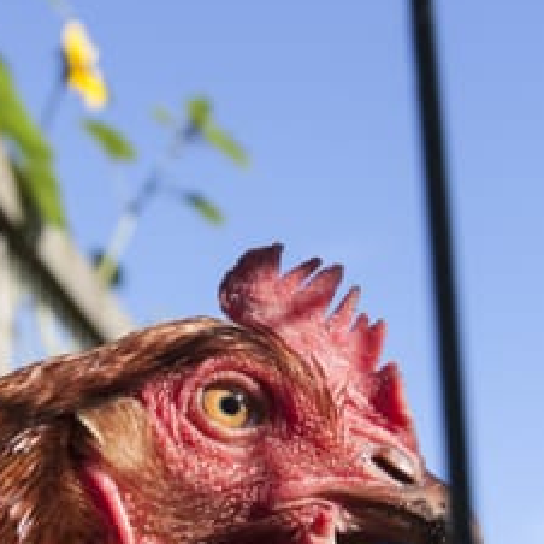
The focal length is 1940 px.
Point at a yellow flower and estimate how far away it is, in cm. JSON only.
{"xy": [83, 66], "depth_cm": 146.5}
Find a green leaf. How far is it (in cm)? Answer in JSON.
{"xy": [13, 126], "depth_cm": 127.7}
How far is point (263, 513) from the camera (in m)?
0.789
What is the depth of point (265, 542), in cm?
79.5
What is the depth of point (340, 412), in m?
0.809
